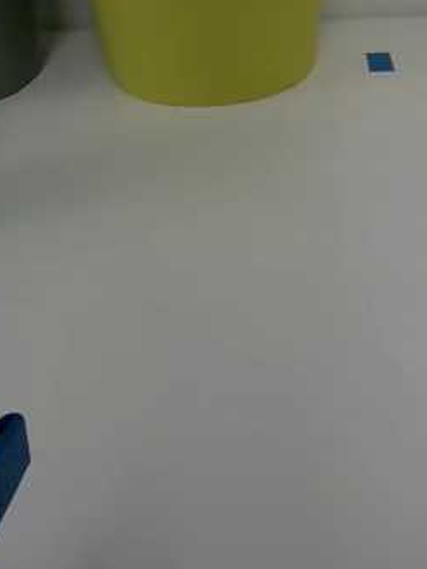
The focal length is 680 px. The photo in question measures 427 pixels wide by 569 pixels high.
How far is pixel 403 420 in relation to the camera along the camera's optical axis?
0.797 ft

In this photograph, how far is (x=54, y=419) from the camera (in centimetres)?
26.0

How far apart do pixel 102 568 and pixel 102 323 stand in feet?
0.361

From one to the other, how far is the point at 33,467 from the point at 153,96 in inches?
11.56

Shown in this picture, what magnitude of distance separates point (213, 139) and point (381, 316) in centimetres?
18.6

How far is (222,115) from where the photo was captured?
44.5 centimetres

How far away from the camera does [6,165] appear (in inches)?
16.33

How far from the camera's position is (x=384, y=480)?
0.225m

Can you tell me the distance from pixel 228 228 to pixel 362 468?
0.501 ft

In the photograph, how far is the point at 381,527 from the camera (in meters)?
0.213

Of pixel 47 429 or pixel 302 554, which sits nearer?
pixel 302 554

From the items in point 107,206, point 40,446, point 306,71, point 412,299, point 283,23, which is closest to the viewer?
point 40,446

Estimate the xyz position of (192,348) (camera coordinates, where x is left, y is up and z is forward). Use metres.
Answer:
(0.008, -0.026, 0.281)

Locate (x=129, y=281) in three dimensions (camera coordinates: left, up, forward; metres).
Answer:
(0.038, 0.002, 0.318)

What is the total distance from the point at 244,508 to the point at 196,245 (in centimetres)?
14.5

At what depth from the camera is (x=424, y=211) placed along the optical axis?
0.340 metres

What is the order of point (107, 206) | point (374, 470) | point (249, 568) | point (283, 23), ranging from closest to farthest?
point (249, 568) < point (374, 470) < point (107, 206) < point (283, 23)

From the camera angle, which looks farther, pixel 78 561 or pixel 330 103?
pixel 330 103

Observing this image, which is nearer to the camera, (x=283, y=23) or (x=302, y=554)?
(x=302, y=554)

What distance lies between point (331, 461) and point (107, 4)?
33.6 cm

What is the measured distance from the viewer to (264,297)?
0.301 meters

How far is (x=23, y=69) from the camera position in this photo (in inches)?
19.77

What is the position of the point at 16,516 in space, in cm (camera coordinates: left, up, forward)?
(6.3, -7.5, 23.0)
